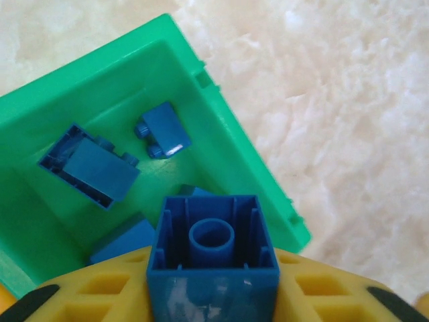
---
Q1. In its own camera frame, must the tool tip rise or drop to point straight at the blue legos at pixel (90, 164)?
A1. up

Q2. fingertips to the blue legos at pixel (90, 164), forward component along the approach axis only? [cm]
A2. 4.7 cm

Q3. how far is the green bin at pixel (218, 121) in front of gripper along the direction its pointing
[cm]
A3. 5.9 cm

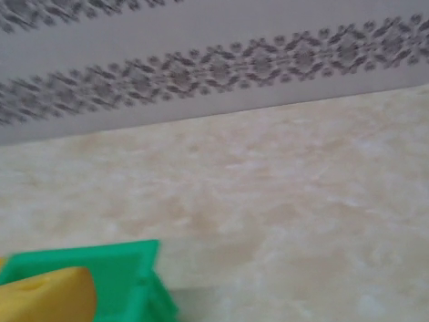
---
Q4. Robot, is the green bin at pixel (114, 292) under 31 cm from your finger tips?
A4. yep

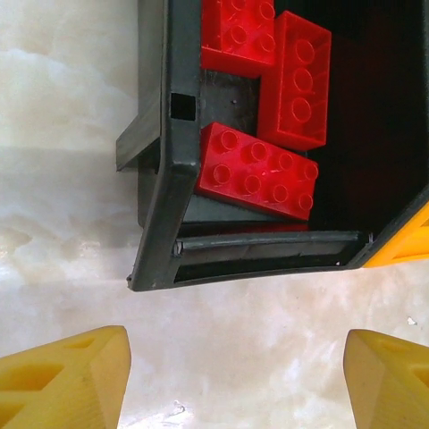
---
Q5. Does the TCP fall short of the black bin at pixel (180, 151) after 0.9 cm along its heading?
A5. yep

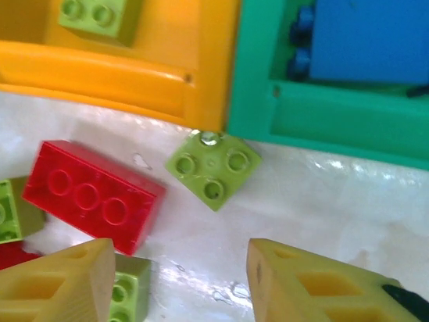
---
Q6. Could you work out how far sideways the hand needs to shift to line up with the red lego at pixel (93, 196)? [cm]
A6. left 4.2 cm

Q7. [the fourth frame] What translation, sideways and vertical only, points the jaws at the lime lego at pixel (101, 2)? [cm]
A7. left 3.6 cm, up 6.7 cm

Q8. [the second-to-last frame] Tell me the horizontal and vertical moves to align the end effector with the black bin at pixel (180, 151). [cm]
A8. left 1.5 cm, up 4.7 cm

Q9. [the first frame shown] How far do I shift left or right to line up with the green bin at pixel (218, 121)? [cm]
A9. right 0.3 cm

